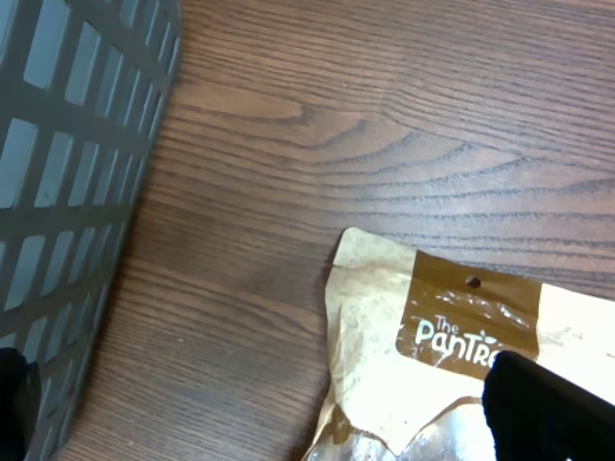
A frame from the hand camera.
<question>If this photo were flipped vertically, which side would the brown snack bag near <428, 313> be on, left or right?</question>
<answer>right</answer>
<question>If someone accidentally deleted half the image and the part of the brown snack bag near <428, 313> vanished, which half went, left or right?</question>
<answer>right</answer>
